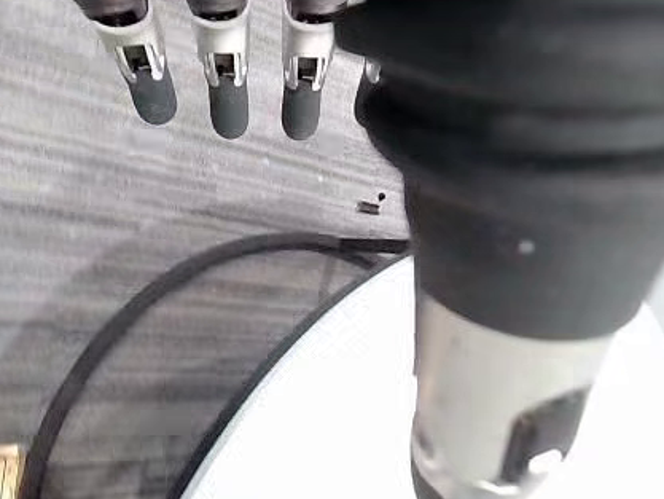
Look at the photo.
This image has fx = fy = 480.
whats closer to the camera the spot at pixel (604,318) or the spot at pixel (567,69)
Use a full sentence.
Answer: Of the spot at pixel (604,318) and the spot at pixel (567,69), the shallower in depth is the spot at pixel (567,69).
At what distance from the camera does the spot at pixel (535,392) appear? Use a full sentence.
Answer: The spot at pixel (535,392) has a depth from the camera of 0.073 metres.
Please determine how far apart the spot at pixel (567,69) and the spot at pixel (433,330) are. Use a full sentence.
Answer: The spot at pixel (567,69) and the spot at pixel (433,330) sit about 0.038 metres from each other.
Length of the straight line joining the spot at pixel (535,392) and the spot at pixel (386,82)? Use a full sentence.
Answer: A straight line from the spot at pixel (535,392) to the spot at pixel (386,82) would be 0.049 metres long.
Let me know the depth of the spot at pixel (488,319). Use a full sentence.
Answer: The camera sees the spot at pixel (488,319) at a depth of 0.064 metres.
